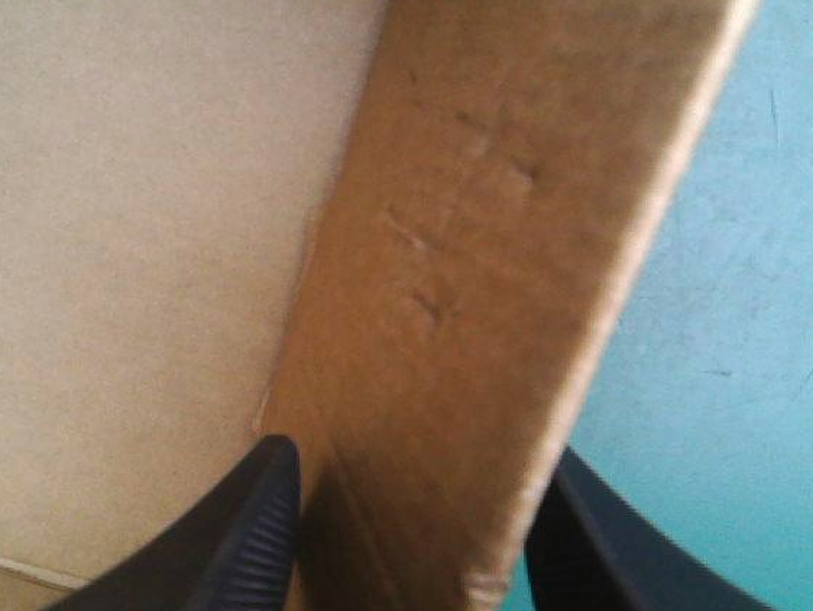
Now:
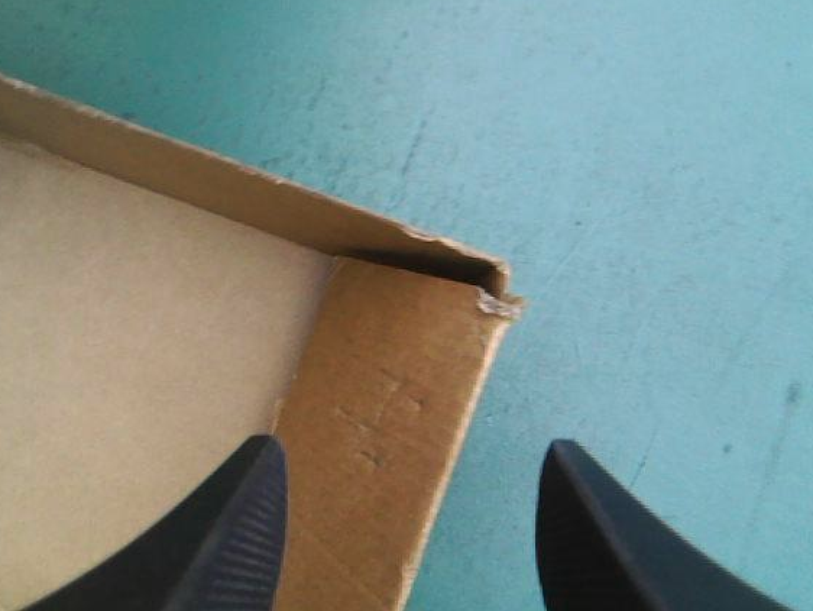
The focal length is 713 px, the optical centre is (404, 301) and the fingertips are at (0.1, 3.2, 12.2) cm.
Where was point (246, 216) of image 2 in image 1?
out of view
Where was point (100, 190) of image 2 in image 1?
out of view
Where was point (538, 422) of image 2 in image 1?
[690, 235]
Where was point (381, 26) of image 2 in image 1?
out of view
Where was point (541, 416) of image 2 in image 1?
[696, 225]
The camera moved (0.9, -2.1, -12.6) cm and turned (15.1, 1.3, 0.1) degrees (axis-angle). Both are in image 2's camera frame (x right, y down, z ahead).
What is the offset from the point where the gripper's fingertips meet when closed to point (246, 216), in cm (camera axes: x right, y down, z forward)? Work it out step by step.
Same point in image 1: out of view, so can't triangulate
Depth: about 26.6 cm
Right of the camera = (x - centre x) * depth / focal length = (246 - 404) * 26.6 / 713 = -5.9 cm
Down from the camera = (y - centre y) * depth / focal length = (216 - 301) * 26.6 / 713 = -3.2 cm
From the fingertips = (right, down, depth) - fingertips = (-5.9, -3.2, 26.6) - (0.1, 3.2, 12.2) = (-6.0, -6.4, 14.4) cm
Between the fingers? no
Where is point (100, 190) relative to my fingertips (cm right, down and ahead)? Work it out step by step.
Same point in image 1: out of view, so can't triangulate
Depth: about 28.4 cm
Right of the camera = (x - centre x) * depth / focal length = (100 - 404) * 28.4 / 713 = -12.1 cm
Down from the camera = (y - centre y) * depth / focal length = (190 - 301) * 28.4 / 713 = -4.4 cm
From the fingertips = (right, down, depth) - fingertips = (-12.1, -4.4, 28.4) - (0.1, 3.2, 12.2) = (-12.2, -7.6, 16.2) cm
Between the fingers? no
